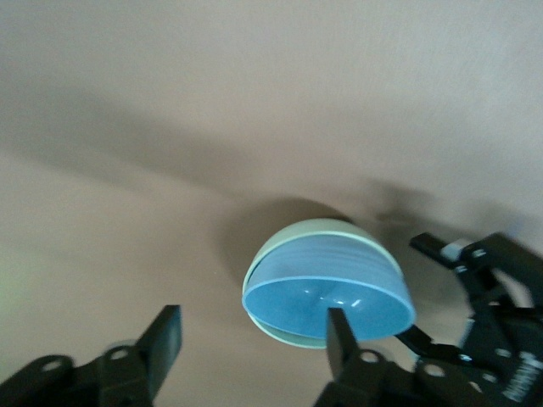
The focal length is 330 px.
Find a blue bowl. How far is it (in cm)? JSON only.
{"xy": [327, 301], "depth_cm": 31.9}
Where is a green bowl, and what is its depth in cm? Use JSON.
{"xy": [310, 227], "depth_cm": 27.1}
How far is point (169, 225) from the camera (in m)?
0.31
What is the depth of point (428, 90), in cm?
24.6
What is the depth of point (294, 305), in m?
0.32
